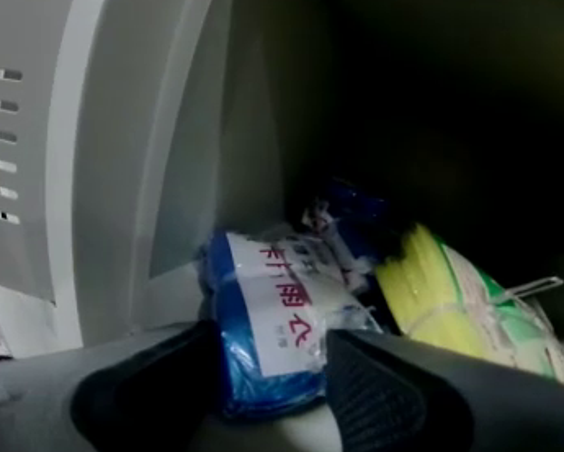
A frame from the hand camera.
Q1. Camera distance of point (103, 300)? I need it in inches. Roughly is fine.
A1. 3

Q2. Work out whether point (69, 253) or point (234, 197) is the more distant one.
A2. point (234, 197)

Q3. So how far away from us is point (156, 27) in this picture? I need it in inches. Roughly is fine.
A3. 2

